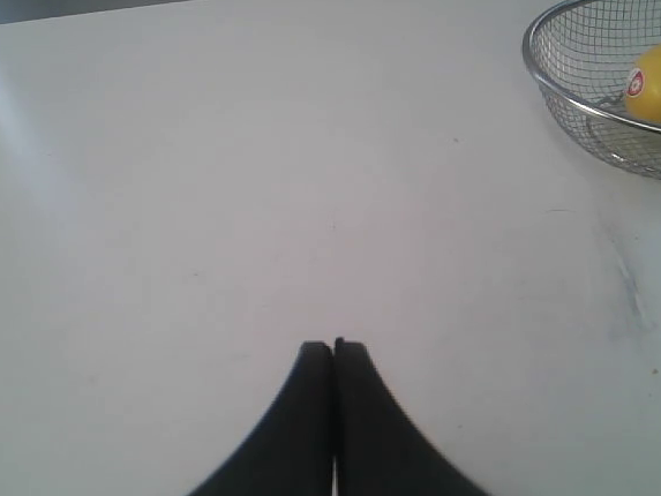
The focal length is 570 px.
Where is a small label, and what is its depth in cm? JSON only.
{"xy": [635, 84], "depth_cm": 36.2}
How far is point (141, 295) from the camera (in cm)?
32.0
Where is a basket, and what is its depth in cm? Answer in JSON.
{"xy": [584, 44], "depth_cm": 42.1}
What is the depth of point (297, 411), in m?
0.088
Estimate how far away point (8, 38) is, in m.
0.652
